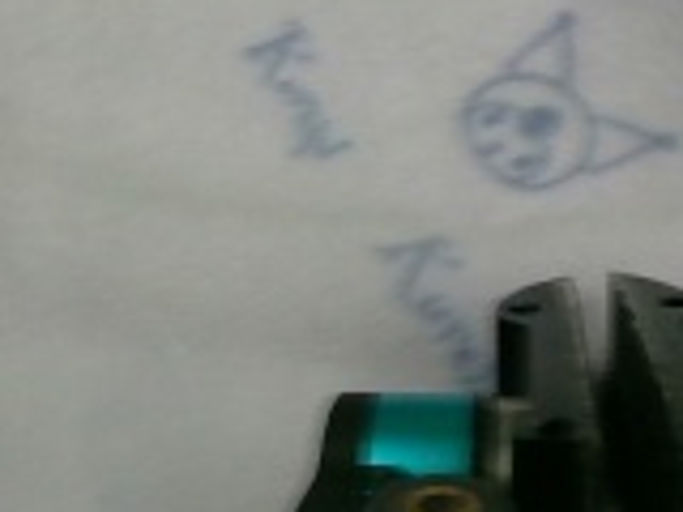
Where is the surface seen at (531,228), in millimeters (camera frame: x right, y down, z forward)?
(30, -4, 141)

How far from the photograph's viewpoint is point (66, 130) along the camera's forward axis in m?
0.17

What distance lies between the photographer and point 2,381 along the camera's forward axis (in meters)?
0.14

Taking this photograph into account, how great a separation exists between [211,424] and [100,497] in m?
0.02

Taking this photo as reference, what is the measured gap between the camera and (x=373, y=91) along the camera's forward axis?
0.16m

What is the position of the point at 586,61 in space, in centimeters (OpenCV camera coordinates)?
(4.1, -3.2, 15.2)

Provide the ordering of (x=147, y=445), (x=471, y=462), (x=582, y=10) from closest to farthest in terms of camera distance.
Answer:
(x=471, y=462) < (x=147, y=445) < (x=582, y=10)

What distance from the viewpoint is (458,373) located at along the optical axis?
132 millimetres

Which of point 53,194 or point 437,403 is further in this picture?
point 53,194

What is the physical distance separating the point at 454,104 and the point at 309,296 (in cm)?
4.2

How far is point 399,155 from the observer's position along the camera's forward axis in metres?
0.15

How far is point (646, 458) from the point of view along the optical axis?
84mm

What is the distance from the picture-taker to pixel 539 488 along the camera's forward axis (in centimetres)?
7.7

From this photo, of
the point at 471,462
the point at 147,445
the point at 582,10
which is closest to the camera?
the point at 471,462

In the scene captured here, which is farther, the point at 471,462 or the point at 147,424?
the point at 147,424

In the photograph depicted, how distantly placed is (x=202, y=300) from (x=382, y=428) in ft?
0.21

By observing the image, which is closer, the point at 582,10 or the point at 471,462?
the point at 471,462

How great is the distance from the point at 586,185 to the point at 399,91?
1.50 inches

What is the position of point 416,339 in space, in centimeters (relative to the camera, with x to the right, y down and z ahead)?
(1.1, 1.2, 13.7)

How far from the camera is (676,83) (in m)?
0.14

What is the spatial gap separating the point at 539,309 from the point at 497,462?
2.6 centimetres

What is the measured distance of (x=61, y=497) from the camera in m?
0.13

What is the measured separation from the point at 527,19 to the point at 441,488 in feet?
0.35
